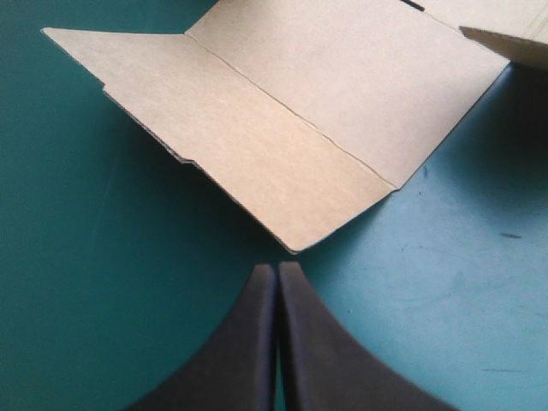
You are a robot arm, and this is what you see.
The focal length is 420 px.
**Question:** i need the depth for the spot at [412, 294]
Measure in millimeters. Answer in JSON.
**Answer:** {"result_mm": 217}

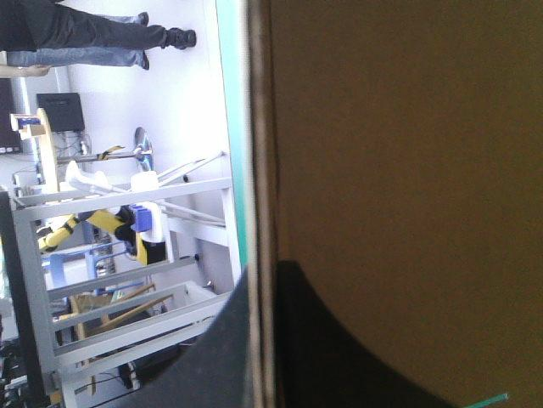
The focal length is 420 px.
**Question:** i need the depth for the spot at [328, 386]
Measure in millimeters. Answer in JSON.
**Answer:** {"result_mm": 62}

